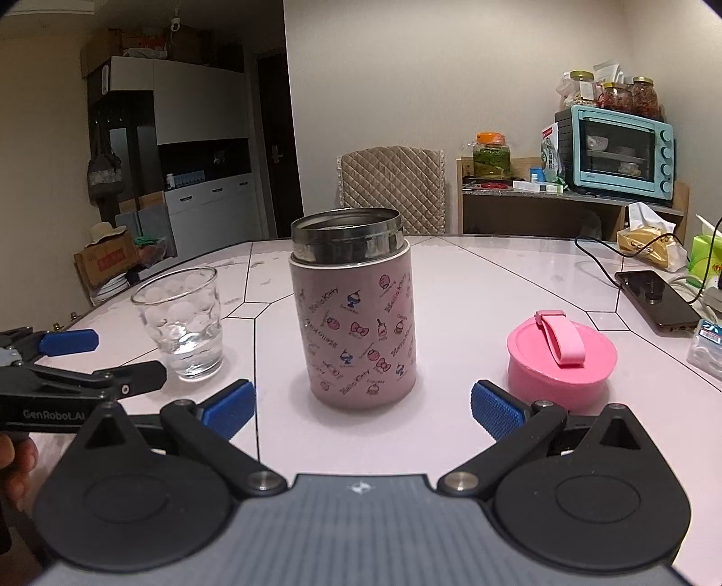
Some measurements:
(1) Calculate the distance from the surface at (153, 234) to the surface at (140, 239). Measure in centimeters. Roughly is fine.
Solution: Approx. 11 centimeters.
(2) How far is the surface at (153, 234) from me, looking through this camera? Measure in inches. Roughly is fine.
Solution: Approx. 84 inches.
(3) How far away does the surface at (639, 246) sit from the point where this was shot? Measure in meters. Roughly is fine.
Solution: Approx. 0.45 meters.
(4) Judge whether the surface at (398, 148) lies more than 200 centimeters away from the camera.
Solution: No.
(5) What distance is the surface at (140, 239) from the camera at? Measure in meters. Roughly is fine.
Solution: Approx. 2.05 meters.
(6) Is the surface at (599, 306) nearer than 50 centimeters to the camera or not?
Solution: Yes.
